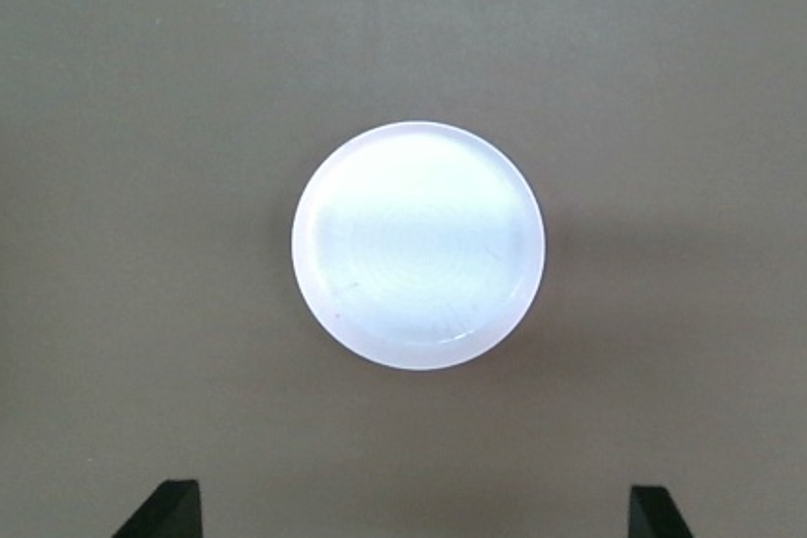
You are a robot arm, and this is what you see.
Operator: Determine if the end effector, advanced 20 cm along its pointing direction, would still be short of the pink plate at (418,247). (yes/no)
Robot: yes
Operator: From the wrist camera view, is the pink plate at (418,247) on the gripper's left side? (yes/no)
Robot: yes
